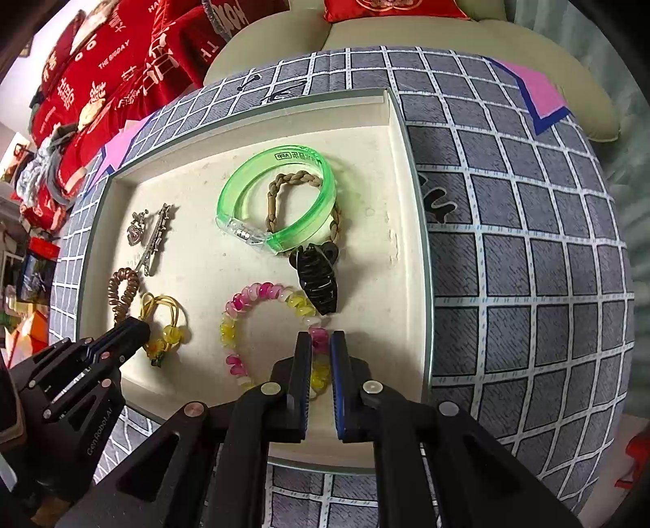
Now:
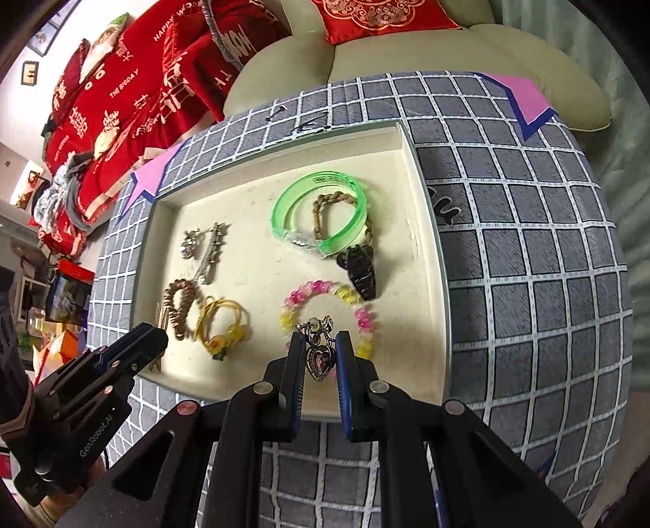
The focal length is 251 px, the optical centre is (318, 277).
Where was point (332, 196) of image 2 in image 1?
[294, 176]
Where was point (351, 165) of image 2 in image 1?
[324, 141]
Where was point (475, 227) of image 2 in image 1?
[473, 229]
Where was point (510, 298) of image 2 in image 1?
[509, 324]
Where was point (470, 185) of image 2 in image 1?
[471, 176]
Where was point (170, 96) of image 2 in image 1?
[153, 67]
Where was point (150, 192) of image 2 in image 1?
[114, 168]
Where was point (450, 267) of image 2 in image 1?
[438, 278]
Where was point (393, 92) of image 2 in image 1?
[386, 64]
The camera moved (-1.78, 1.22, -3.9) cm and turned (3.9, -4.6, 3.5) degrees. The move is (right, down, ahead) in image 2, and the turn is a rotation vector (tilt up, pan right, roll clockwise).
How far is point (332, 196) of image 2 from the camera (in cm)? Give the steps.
Match in image 1: (294, 176)
Lens distortion: too large to triangulate
Depth by eye ≈ 19.2 cm
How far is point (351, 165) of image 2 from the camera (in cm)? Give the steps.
Match in image 1: (324, 141)
Lens distortion: too large to triangulate
Depth by eye ≈ 20.4 cm
